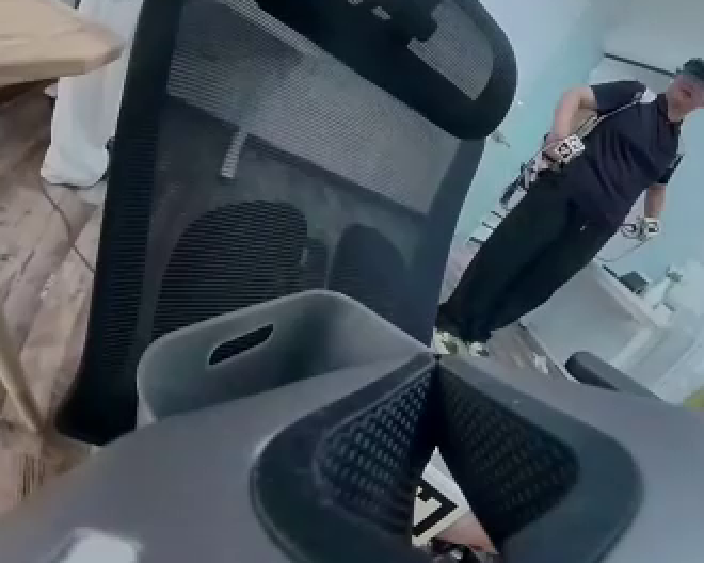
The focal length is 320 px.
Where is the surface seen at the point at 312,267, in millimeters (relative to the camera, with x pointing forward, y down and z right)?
(372, -15, -45)

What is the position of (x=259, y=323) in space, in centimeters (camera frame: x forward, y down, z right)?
(29.8, 3.8, -8.2)

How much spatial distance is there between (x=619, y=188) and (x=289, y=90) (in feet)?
4.450

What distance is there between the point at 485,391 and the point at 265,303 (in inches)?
9.71

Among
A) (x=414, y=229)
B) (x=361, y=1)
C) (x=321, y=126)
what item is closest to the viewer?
(x=361, y=1)

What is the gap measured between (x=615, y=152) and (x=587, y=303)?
40.61 inches

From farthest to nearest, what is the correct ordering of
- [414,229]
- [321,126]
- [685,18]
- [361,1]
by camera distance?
[685,18]
[414,229]
[321,126]
[361,1]

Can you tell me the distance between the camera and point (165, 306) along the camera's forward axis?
29.2 centimetres

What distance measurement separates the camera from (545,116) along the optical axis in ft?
6.968

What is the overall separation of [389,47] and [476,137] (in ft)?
0.602

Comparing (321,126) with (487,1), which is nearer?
(321,126)

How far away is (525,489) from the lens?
0.067 m

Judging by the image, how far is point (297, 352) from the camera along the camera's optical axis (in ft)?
1.199

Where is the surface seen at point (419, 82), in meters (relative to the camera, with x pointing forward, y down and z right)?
(0.342, -0.247, 0.075)

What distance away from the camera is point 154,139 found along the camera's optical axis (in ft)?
0.834

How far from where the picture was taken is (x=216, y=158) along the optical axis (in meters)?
0.290

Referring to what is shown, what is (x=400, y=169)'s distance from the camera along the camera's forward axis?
1.350 feet

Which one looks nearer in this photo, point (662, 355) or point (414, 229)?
point (414, 229)

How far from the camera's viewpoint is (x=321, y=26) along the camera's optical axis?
263 millimetres

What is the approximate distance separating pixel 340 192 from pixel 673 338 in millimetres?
2301

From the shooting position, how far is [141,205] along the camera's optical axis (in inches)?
10.37

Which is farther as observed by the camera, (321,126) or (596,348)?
(596,348)

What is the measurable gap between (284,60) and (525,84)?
98.52 inches
